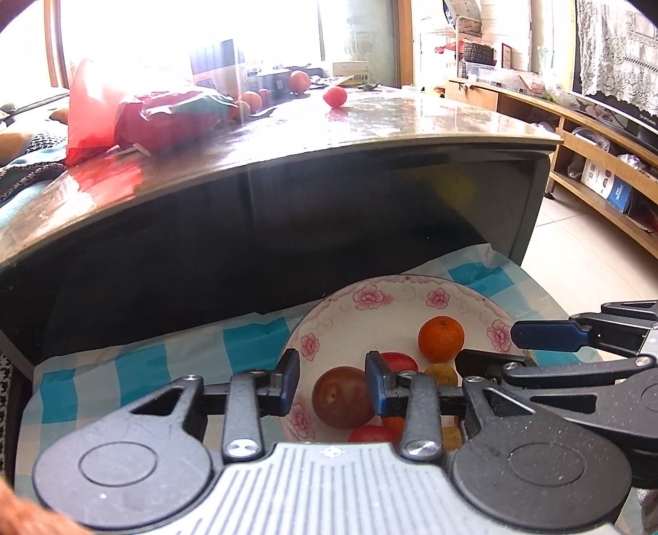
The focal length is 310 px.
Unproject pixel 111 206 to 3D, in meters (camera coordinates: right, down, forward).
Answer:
(-0.138, -0.050, 0.152)

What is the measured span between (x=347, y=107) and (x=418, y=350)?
272 mm

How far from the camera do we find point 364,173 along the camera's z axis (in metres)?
0.206

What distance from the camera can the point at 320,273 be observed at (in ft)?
0.851

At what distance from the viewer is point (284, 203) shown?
20.3cm

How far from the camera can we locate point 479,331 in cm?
22.0

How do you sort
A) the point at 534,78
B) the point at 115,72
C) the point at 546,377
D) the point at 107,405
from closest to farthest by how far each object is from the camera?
the point at 546,377, the point at 107,405, the point at 115,72, the point at 534,78

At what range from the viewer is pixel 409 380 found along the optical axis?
103mm

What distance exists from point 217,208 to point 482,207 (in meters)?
0.245

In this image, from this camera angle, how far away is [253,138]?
0.217 metres

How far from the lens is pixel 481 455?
2.07 inches

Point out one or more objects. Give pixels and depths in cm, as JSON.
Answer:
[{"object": "dark red plum", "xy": [342, 397], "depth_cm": 16.7}, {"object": "white flowered bowl", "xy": [341, 317], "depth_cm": 24.1}, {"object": "red plastic bag", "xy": [136, 115], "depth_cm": 18.0}, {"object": "blue checked cloth", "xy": [173, 366], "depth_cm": 22.8}]

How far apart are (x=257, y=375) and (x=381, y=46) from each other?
287.6 cm

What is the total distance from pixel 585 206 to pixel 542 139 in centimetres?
116.0

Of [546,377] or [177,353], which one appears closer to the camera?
[546,377]

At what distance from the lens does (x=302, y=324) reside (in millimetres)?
223

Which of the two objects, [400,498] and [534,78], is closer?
[400,498]

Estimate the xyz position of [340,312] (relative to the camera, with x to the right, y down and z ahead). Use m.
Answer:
(0.007, 0.021, 0.241)
